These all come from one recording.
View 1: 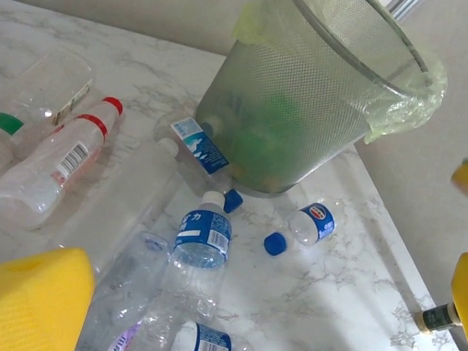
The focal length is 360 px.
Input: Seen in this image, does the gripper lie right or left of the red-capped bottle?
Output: right
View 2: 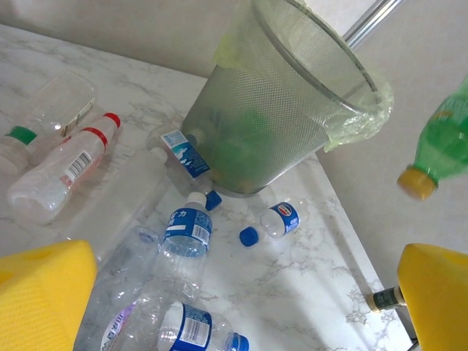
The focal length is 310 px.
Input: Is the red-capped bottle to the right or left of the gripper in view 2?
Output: left
